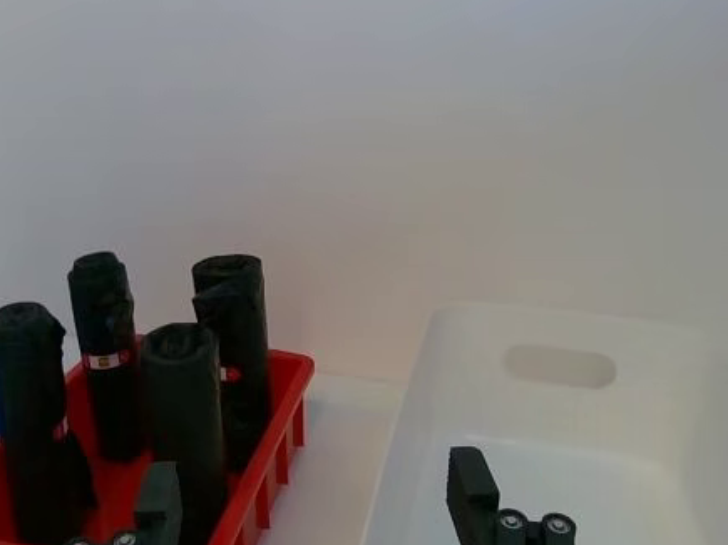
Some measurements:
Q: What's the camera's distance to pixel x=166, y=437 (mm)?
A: 338 millimeters
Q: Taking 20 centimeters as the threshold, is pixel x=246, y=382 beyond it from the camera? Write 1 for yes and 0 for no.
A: 1
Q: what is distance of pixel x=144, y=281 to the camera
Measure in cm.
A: 63.1 centimeters
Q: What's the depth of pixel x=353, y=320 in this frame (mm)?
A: 602 millimeters
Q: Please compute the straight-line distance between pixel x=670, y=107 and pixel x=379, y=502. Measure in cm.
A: 35.5 centimeters
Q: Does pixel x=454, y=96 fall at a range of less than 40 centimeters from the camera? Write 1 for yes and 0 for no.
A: 0
